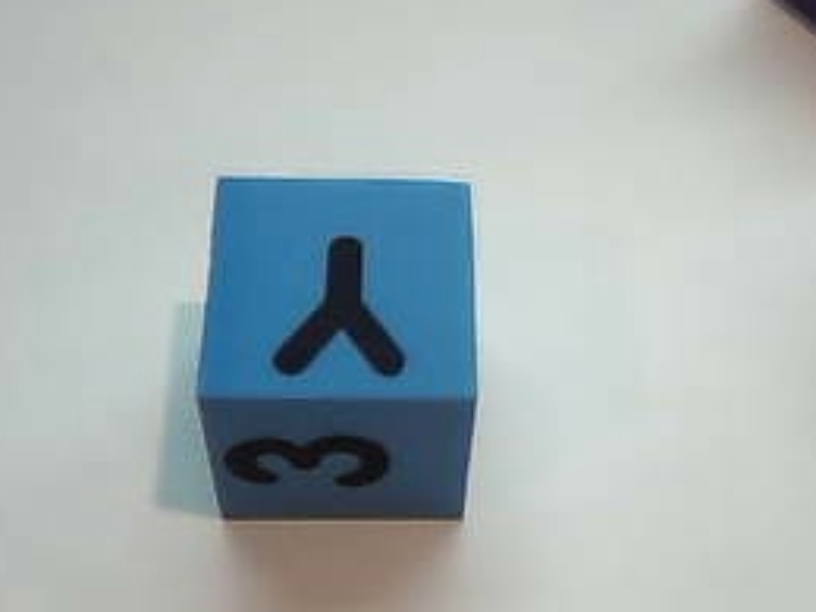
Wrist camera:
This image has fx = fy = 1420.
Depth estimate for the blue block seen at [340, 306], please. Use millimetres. About 263 mm
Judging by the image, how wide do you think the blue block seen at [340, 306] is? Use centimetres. About 5 cm
